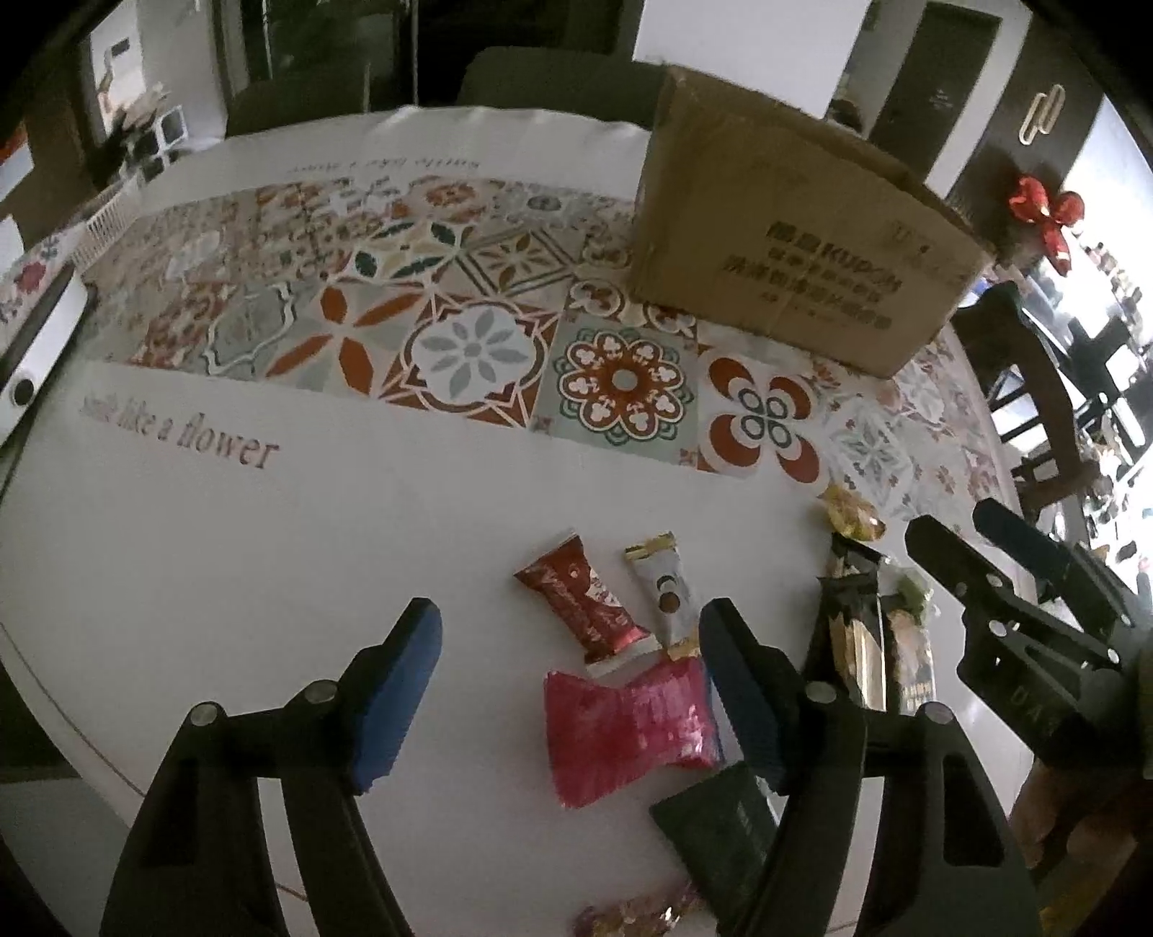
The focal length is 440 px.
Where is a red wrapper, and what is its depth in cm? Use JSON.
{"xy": [576, 605], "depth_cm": 17.2}
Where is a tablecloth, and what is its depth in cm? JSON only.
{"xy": [469, 346], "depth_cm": 24.7}
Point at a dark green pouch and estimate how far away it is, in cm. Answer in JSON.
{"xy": [721, 820], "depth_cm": 14.3}
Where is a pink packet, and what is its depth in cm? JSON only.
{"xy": [627, 726], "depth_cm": 14.6}
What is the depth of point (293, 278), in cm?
26.5
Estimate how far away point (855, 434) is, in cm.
25.8
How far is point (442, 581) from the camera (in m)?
0.187
